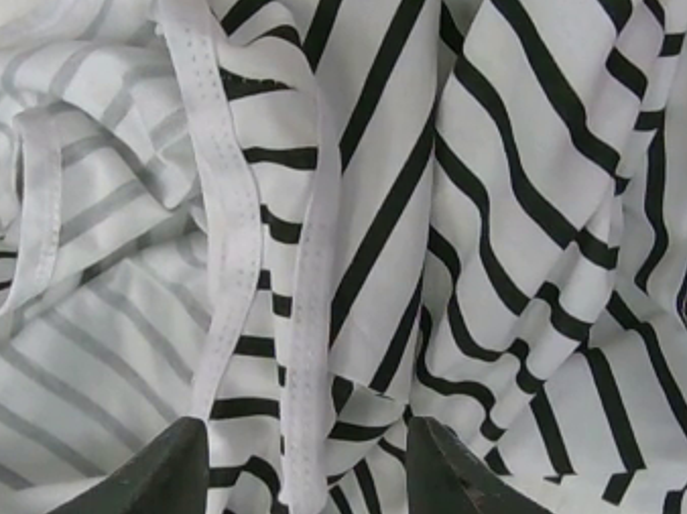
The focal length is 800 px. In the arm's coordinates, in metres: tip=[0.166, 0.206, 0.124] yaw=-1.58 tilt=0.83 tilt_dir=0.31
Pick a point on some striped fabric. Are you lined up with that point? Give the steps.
Striped fabric: pixel (318, 167)
Where the gripper would land if lowered straight down: (377, 383)
Error right in the image ≈ -0.010 m
Error up in the image ≈ 0.052 m
Image right, in the arm's axes = (cos(yaw), sin(yaw)) = (cos(-1.58), sin(-1.58)) = (-0.009, -1.000)
Image up, in the arm's axes = (-sin(yaw), cos(yaw)) = (1.000, -0.009)
Move = error right · image right + error up · image up = -0.010 · (-0.009, -1.000) + 0.052 · (1.000, -0.009) = (0.052, 0.010) m
New position = tip + move = (0.166, 0.206) + (0.052, 0.010) = (0.218, 0.216) m
Length of the move = √(0.052² + 0.010²) = 0.053 m
Lined up (within 0.02 m)? 0.053 ≥ 0.02, so no
